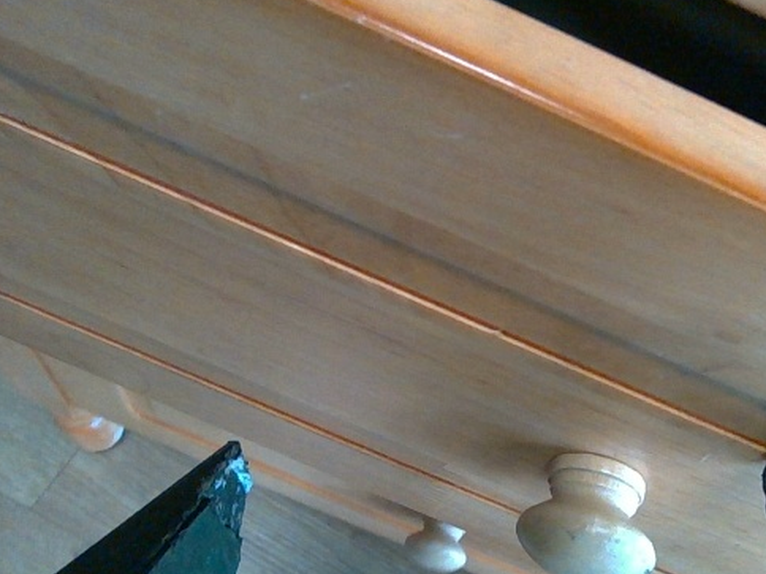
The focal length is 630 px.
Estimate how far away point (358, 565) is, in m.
0.408
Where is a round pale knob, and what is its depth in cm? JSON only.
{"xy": [578, 536], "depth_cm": 10.2}
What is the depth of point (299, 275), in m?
0.091
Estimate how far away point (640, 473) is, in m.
0.111
